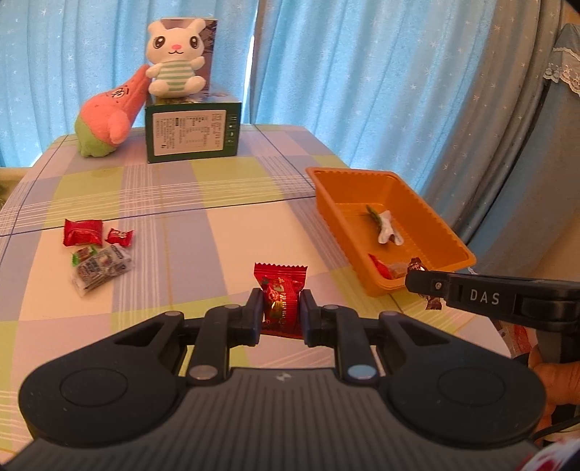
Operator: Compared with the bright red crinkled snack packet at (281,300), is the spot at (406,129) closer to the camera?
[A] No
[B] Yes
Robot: [A]
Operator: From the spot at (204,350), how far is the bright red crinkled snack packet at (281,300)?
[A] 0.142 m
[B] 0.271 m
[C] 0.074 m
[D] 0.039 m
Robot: [C]
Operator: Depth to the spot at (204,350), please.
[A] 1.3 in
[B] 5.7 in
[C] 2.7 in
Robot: [C]
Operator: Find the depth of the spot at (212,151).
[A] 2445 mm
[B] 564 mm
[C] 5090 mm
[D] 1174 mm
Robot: [B]
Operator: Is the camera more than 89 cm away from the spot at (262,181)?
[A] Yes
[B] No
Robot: [B]
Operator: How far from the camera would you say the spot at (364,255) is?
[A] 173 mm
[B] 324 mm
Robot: [B]
